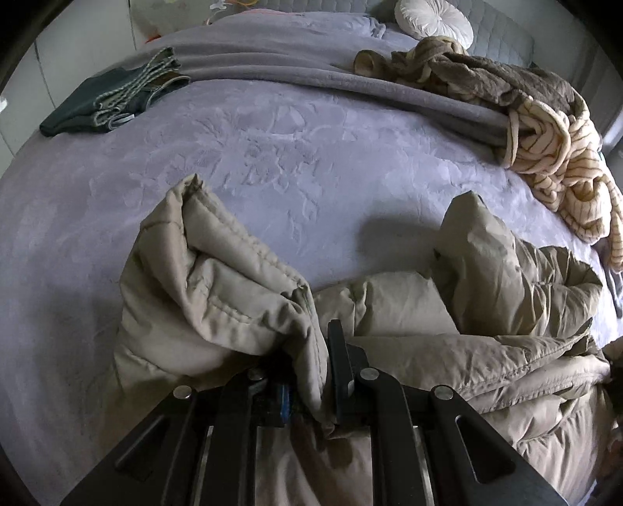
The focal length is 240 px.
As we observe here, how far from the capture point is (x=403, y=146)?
235 millimetres

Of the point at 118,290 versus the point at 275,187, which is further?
the point at 275,187

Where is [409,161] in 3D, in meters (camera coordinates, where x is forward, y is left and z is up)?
(0.225, -0.105, 0.111)

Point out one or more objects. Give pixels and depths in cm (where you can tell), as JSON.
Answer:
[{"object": "grey quilted headboard", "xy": [502, 35]}, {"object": "lavender embossed bedspread", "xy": [272, 155], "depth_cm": 19.8}, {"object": "round white cushion", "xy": [434, 17]}]

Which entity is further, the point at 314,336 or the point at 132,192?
the point at 132,192

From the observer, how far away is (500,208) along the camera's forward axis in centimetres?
22.4

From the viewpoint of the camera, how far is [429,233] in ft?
0.611

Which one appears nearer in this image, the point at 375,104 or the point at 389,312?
the point at 389,312

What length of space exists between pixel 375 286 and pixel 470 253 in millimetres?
62

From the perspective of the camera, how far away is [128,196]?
0.161m

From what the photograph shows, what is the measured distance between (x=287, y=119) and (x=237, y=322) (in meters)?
0.232

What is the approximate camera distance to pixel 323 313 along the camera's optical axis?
12.0cm

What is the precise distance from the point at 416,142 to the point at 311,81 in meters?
0.168

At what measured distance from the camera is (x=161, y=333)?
0.081 meters

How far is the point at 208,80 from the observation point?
0.266 meters

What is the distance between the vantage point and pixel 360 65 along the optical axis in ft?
0.928

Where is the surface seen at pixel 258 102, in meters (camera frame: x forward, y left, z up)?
(0.239, 0.065, 0.199)

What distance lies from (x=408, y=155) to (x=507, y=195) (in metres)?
0.170
